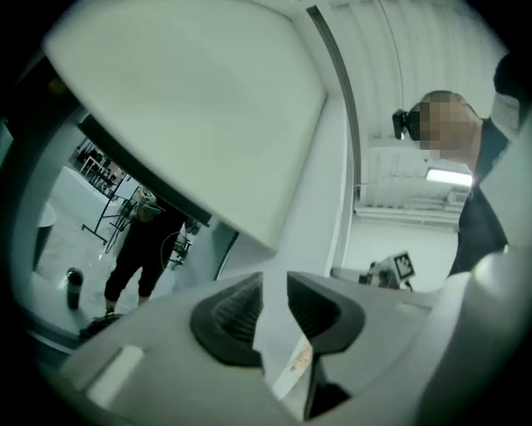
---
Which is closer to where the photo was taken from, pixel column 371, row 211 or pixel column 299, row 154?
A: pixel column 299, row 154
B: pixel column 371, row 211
A
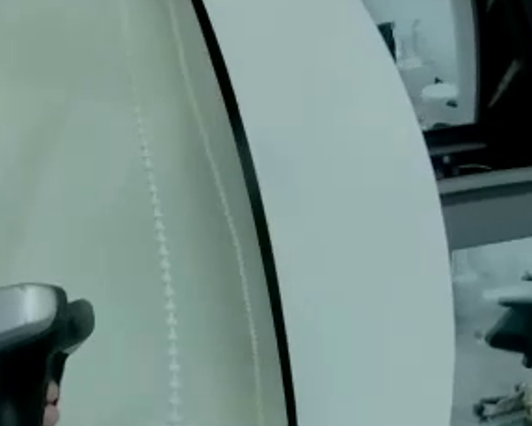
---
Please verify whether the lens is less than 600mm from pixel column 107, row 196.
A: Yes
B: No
A
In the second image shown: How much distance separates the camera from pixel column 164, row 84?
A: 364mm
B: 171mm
A
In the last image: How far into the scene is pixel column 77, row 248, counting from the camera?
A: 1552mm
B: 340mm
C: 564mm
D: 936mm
B
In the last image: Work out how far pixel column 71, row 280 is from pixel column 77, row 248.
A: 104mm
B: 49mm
B
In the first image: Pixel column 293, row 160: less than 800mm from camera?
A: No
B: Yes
B
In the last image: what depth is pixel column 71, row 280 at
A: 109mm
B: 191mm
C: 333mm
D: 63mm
C
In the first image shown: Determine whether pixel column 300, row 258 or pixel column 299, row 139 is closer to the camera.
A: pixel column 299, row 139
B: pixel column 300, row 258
B
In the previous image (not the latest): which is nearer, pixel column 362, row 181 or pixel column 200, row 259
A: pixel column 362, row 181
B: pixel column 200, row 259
B
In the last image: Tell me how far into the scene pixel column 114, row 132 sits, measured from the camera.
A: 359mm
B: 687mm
A
